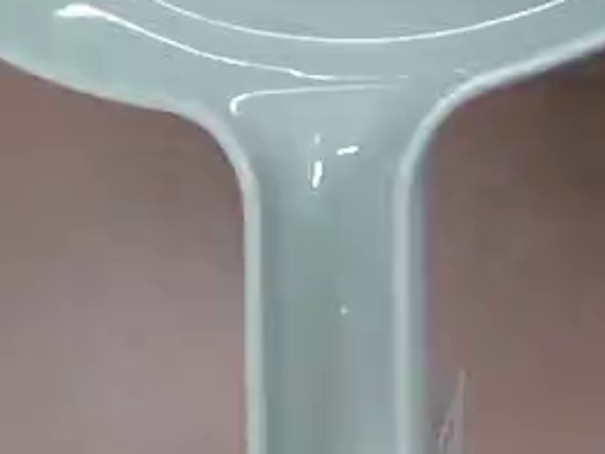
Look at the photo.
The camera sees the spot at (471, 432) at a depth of 10.8 inches.
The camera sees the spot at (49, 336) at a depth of 11.8 inches.
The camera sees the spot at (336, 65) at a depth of 6.5 inches.
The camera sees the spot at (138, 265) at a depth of 11.3 inches.
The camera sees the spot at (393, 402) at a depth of 5.3 inches.
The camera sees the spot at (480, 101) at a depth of 9.9 inches.
